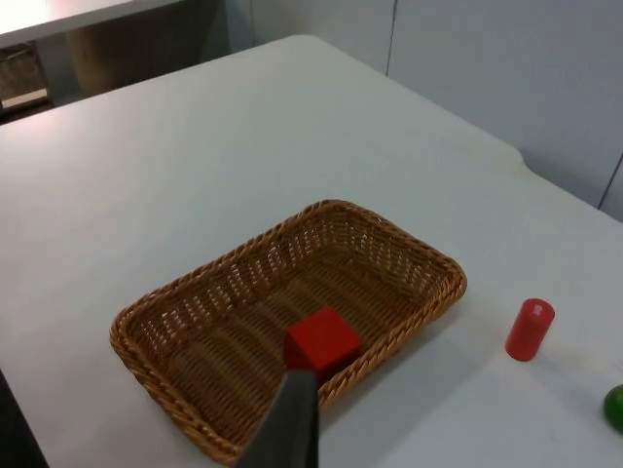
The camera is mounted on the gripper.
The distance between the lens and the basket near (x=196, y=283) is 56cm.
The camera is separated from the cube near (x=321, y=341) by 50cm.
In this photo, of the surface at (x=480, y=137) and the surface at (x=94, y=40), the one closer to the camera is the surface at (x=480, y=137).
